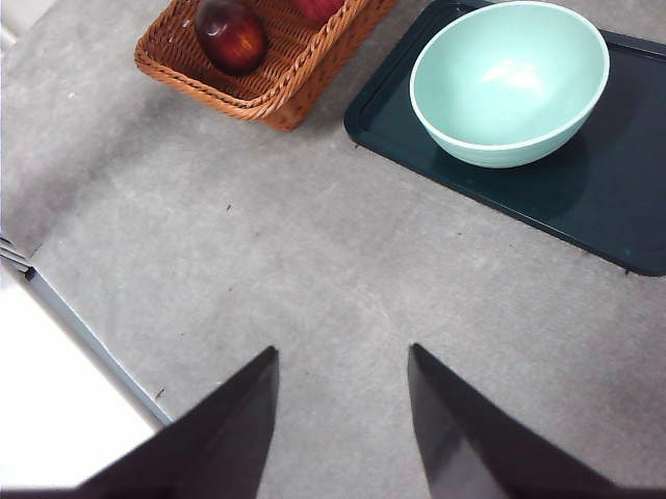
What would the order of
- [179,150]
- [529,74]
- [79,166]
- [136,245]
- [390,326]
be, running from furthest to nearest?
[79,166] → [179,150] → [136,245] → [529,74] → [390,326]

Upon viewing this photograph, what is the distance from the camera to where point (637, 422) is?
25.3cm

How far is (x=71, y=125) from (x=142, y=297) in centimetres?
26.2

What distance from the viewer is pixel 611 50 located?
35.1 cm

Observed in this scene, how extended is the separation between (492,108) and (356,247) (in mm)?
149

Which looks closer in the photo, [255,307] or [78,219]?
[255,307]

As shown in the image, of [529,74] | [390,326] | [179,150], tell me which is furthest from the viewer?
[179,150]

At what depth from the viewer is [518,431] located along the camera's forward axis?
8.0cm

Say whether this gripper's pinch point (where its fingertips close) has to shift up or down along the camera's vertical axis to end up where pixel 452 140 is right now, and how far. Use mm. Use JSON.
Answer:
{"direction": "up", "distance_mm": 98}

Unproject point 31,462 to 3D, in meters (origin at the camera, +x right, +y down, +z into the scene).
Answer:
(-0.241, 0.167, 0.364)

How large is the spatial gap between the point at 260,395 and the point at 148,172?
1.346 feet

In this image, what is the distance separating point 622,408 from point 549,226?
0.377 feet

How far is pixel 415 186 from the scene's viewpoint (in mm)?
358

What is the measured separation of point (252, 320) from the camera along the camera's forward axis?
35.3cm

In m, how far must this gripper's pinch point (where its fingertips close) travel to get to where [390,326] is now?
0.198

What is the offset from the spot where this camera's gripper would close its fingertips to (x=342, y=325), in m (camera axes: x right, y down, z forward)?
(0.000, 0.025, 0.205)

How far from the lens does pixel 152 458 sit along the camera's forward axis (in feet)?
0.240

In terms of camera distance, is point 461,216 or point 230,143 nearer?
point 461,216

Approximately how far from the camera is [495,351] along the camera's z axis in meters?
0.291

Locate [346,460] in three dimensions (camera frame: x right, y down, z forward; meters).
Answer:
(0.003, 0.132, 0.293)

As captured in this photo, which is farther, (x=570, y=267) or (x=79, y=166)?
(x=79, y=166)

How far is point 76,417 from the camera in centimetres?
36.8

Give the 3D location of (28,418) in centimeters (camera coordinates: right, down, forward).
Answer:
(-25.4, 13.9, 38.2)

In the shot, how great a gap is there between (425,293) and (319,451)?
4.84 inches

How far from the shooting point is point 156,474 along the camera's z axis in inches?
2.74

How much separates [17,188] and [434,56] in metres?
0.461

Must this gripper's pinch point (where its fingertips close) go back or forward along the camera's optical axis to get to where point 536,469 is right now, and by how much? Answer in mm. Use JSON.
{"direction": "back", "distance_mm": 54}
